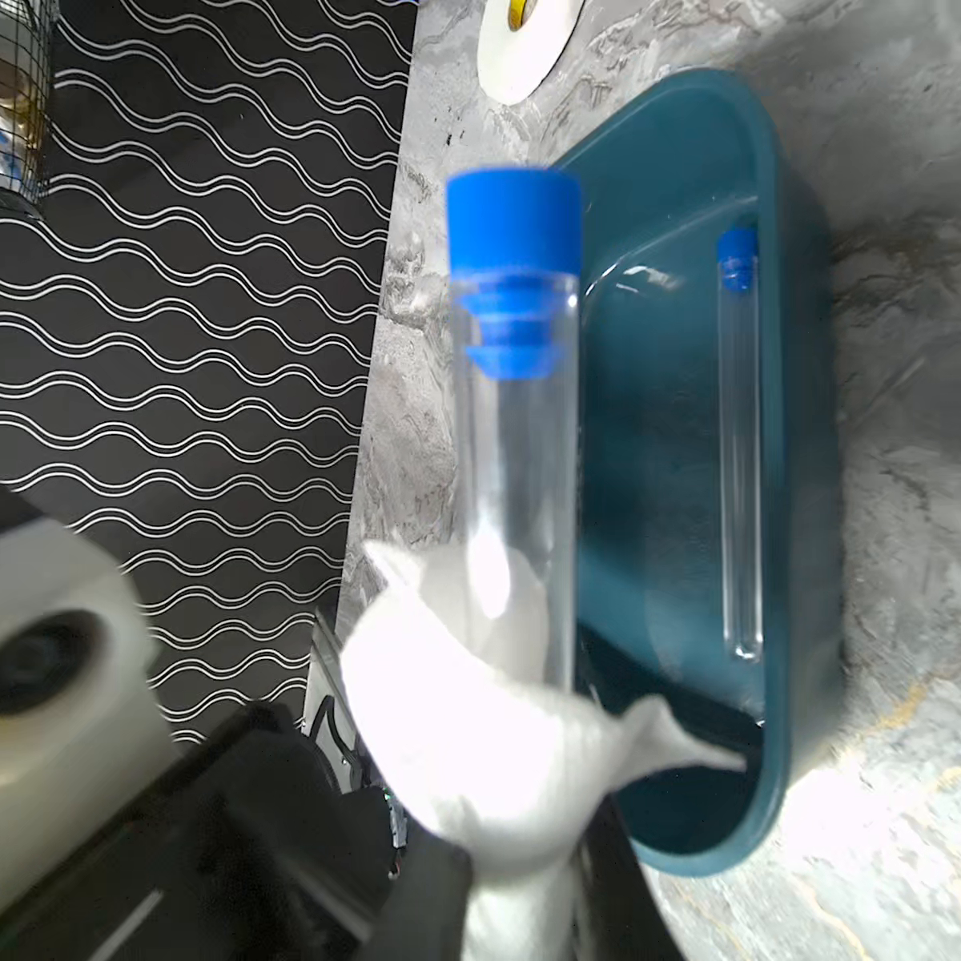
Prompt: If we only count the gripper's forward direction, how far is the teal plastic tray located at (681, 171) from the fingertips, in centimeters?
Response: 18.5

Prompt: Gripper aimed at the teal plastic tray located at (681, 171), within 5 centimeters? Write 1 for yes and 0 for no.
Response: 0

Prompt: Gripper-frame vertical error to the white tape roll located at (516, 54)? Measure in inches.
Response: 6.4 up

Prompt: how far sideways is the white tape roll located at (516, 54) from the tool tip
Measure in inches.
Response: 0.6 to the left

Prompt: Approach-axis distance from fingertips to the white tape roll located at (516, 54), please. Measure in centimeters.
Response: 39.4

